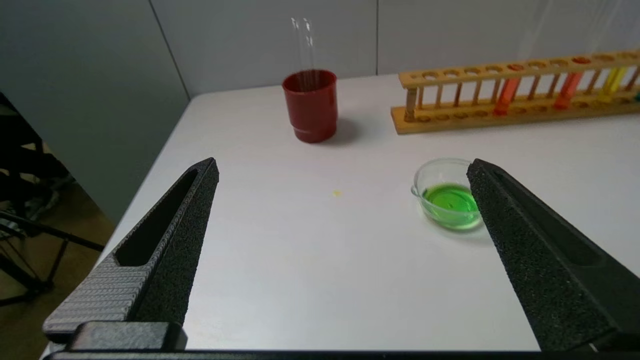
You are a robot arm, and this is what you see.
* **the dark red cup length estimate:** 115 mm
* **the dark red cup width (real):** 73 mm
